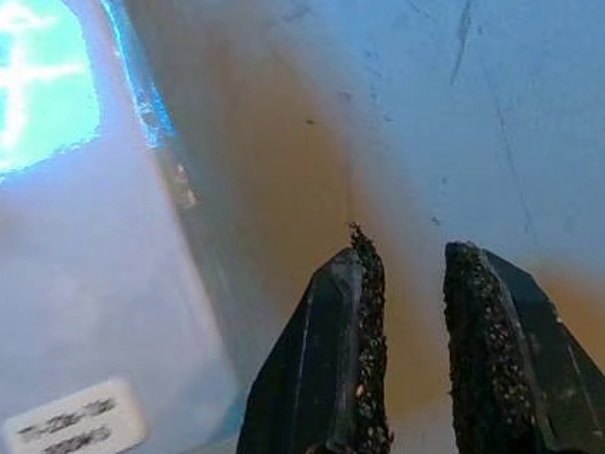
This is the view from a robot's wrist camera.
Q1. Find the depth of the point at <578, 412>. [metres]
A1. 0.067

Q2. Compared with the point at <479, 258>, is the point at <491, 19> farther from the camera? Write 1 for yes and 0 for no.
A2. 1

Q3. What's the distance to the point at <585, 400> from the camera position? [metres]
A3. 0.068

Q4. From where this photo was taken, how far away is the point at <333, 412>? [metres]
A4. 0.070

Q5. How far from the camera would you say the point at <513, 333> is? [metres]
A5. 0.077

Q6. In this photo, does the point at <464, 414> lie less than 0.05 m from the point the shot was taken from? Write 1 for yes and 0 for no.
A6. 0

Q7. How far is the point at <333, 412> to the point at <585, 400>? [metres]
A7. 0.031

